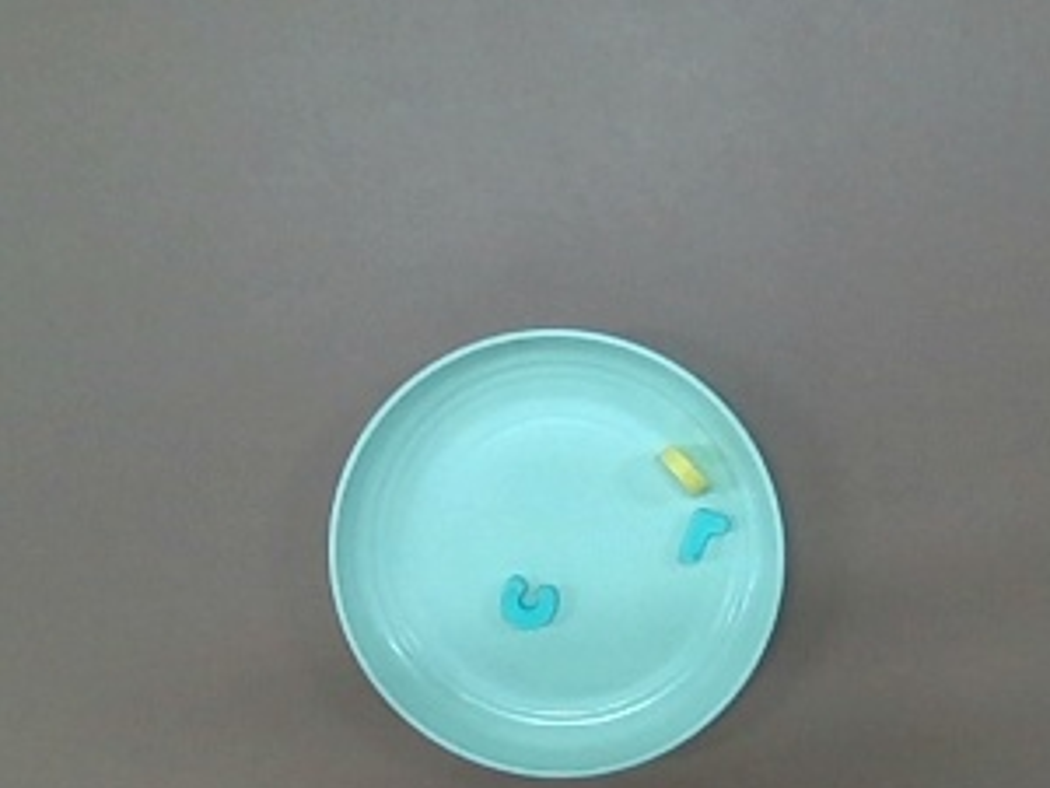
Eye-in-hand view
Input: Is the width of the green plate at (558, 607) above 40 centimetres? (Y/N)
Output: N
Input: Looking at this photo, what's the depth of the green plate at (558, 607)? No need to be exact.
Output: Somewhere near 61 centimetres.
